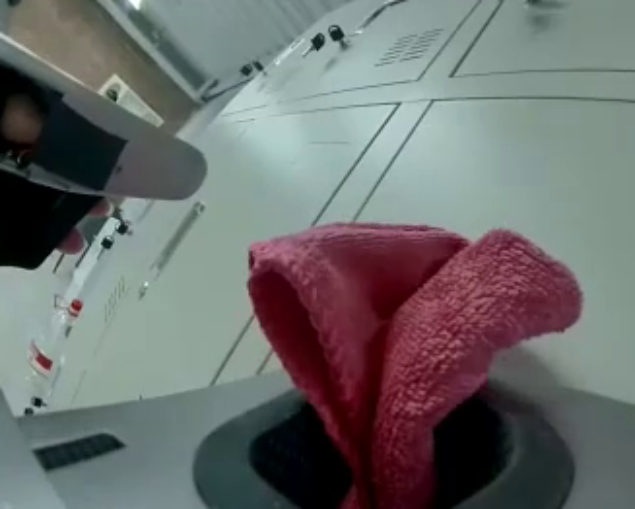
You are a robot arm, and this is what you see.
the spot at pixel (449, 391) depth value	2 inches.
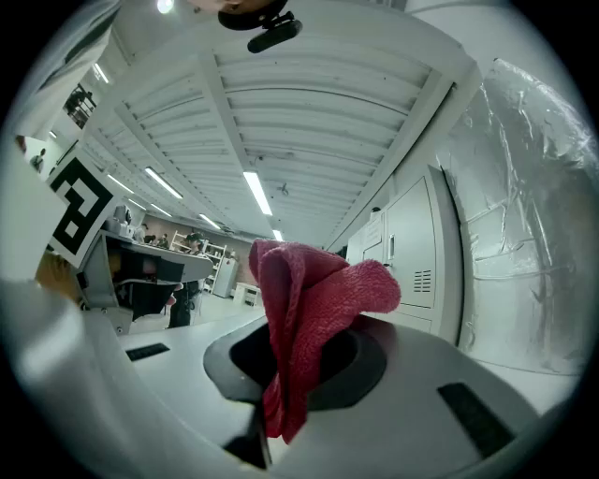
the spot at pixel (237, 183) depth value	100 inches.
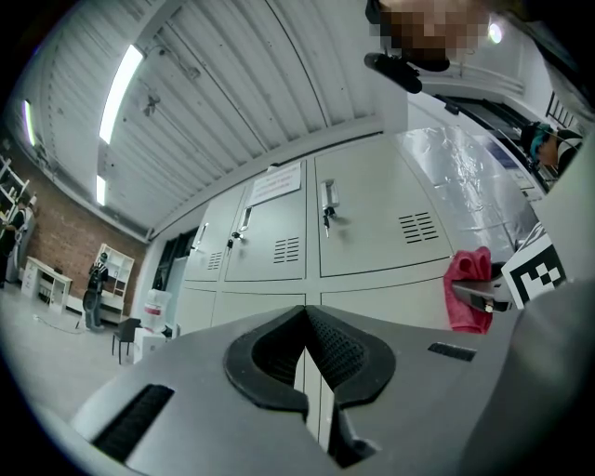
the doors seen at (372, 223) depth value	11 inches.
